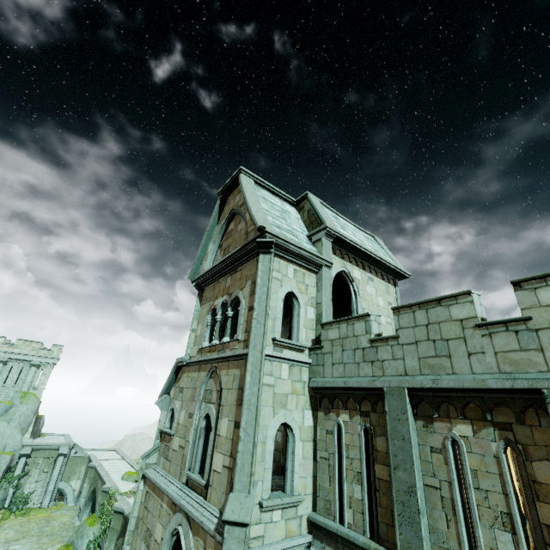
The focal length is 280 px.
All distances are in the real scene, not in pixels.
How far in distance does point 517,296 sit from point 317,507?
306 inches

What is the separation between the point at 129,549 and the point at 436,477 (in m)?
12.3

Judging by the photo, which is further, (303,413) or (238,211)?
(238,211)

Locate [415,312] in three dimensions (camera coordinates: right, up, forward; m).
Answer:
(3.76, -1.00, 7.37)

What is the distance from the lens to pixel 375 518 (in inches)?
265

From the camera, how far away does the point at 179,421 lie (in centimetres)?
1153

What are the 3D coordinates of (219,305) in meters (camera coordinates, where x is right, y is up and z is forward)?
(-2.41, -1.33, 11.98)

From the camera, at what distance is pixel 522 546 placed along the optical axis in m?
4.75

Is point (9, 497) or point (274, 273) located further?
point (9, 497)

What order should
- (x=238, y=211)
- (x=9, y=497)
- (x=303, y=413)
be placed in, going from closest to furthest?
(x=303, y=413)
(x=238, y=211)
(x=9, y=497)

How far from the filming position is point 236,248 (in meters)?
11.3

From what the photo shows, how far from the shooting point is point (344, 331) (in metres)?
9.07

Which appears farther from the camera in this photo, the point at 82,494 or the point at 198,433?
the point at 82,494

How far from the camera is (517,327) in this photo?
5.59 metres

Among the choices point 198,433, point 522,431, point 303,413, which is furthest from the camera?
point 198,433

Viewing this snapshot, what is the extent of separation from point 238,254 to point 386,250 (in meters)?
9.62

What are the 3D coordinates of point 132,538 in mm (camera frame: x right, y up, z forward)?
(-5689, -10536, 11000)

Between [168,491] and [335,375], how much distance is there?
718 cm

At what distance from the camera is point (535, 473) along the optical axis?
16.2ft

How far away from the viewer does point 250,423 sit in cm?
777

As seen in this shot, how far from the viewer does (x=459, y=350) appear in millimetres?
6289

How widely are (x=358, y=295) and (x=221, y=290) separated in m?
6.41

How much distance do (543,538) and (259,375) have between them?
6.32 metres
